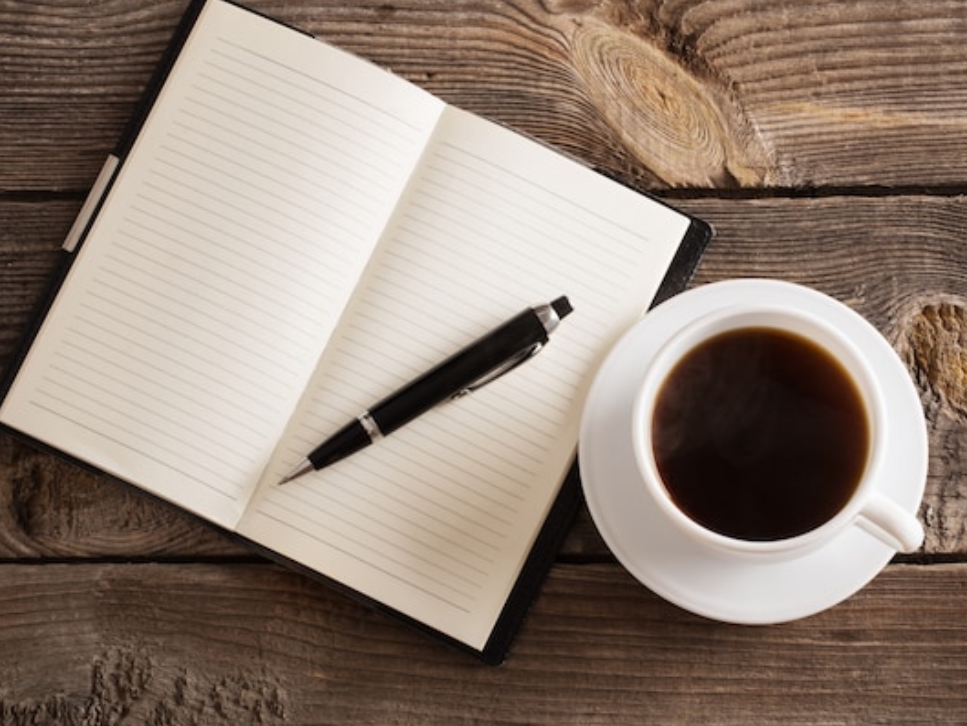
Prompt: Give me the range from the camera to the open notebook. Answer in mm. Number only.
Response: 752

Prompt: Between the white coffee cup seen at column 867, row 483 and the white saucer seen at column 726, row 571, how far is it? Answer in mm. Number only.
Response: 72

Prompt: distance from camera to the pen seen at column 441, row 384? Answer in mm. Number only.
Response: 739

